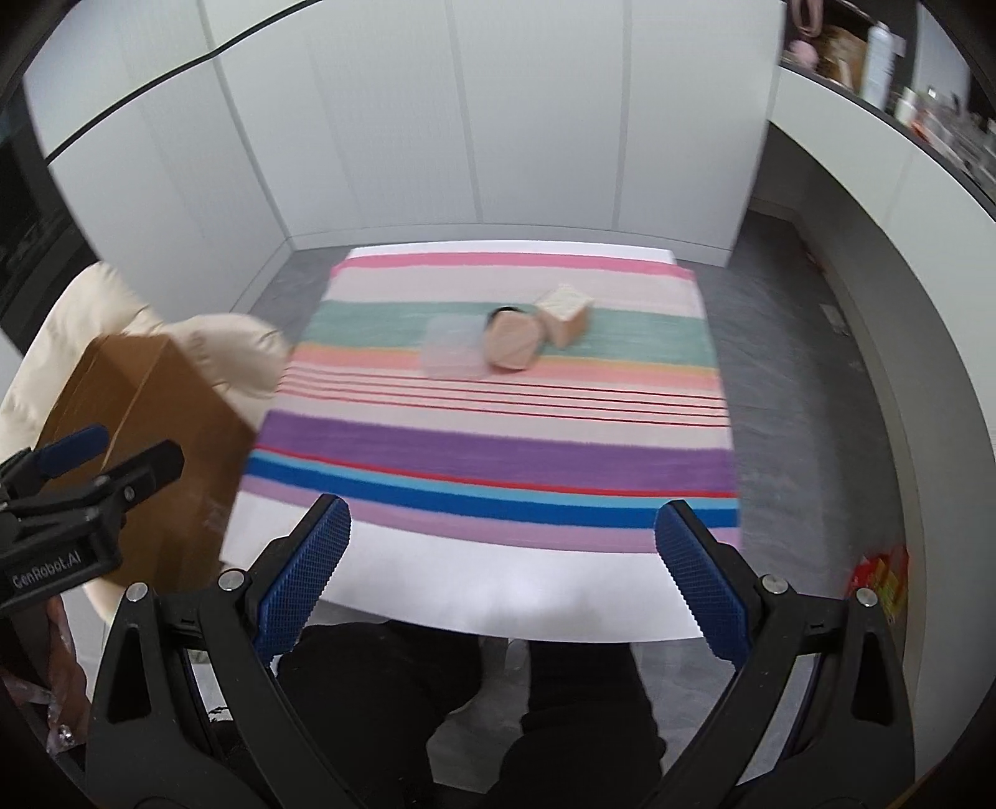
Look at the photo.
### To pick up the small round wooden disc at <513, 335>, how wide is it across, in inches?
2.5 in

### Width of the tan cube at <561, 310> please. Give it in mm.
63 mm

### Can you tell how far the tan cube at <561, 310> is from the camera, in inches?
16.5 in

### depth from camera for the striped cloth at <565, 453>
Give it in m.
0.379 m

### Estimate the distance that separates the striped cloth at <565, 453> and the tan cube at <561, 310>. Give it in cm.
15.8 cm

